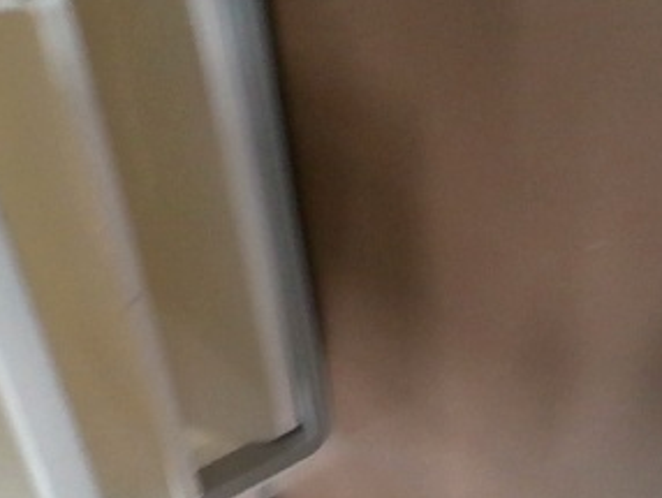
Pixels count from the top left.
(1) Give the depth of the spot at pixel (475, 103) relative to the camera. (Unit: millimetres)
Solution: 290 mm
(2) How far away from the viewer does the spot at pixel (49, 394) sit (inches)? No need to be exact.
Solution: 10 in
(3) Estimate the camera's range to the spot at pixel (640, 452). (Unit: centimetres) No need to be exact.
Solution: 28 cm
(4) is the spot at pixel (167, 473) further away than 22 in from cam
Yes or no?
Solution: no
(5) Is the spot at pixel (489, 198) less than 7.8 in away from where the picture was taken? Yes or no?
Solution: no
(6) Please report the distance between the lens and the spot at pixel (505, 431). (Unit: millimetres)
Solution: 338 mm
